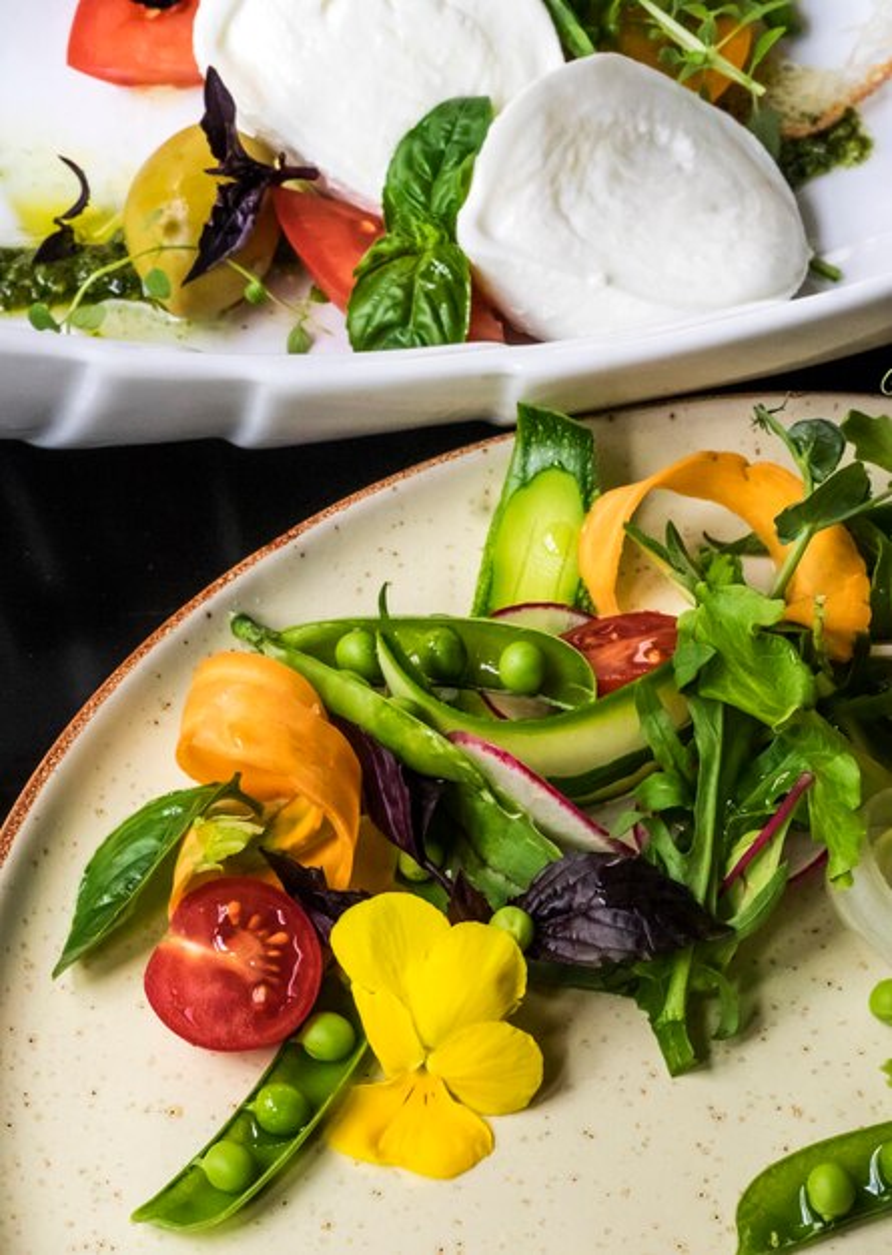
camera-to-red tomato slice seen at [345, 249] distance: 592 mm.
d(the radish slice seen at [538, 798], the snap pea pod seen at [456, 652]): 34 mm.
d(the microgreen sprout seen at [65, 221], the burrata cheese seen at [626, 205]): 124 mm.
